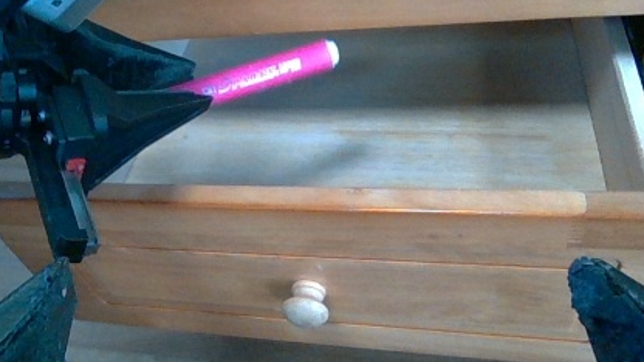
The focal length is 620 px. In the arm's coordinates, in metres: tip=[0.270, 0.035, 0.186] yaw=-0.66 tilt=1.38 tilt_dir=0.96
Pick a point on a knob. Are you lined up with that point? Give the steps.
Knob: at (305, 303)
Going straight down, the gripper lands: below the image
Error right in the image ~ -0.033 m
Error up in the image ~ 0.120 m
Image right, in the arm's axes = (cos(yaw), sin(yaw)) = (cos(-0.66), sin(-0.66)) = (0.790, -0.613)
Image up, in the arm's axes = (-sin(yaw), cos(yaw)) = (0.613, 0.790)
Move = error right * image right + error up * image up = -0.033 * (0.790, -0.613) + 0.120 * (0.613, 0.790) = (0.047, 0.115) m
New position = tip + move = (0.270, 0.035) + (0.047, 0.115) = (0.317, 0.150) m
Length of the move = sqrt(0.047**2 + 0.115**2) = 0.124 m
Lined up (within 0.02 m)? 0.124 >= 0.02, so no
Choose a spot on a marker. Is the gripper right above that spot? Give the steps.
Marker: at (263, 70)
Going straight down, the gripper lands: below the image
Error right in the image ~ -0.033 m
Error up in the image ~ 0.192 m
Image right, in the arm's axes = (cos(yaw), sin(yaw)) = (cos(-0.66), sin(-0.66)) = (0.790, -0.613)
Image up, in the arm's axes = (-sin(yaw), cos(yaw)) = (0.613, 0.790)
Move = error right * image right + error up * image up = -0.033 * (0.790, -0.613) + 0.192 * (0.613, 0.790) = (0.092, 0.172) m
New position = tip + move = (0.270, 0.035) + (0.092, 0.172) = (0.362, 0.207) m
Length of the move = sqrt(0.092**2 + 0.172**2) = 0.195 m
Lined up (within 0.02 m)? 0.195 >= 0.02, so no
